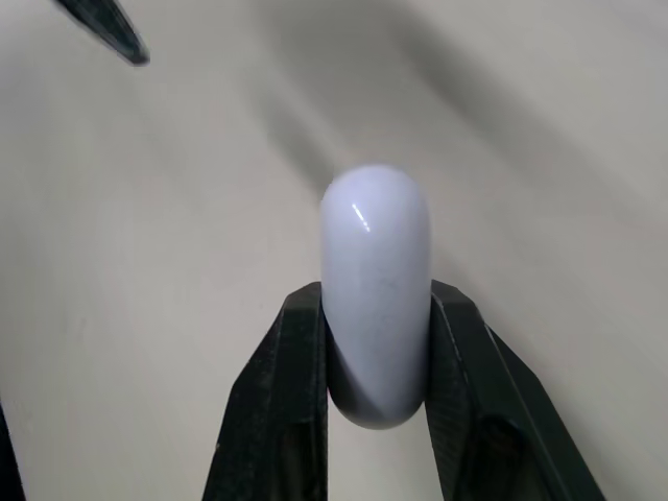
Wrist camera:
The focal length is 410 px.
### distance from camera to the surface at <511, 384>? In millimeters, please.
62

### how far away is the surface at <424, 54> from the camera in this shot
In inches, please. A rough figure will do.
10

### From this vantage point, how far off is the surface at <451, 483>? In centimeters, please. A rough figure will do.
7

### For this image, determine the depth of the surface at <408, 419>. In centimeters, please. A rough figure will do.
8

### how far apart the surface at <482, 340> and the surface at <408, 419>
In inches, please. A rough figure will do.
1

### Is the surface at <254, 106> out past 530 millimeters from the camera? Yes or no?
no

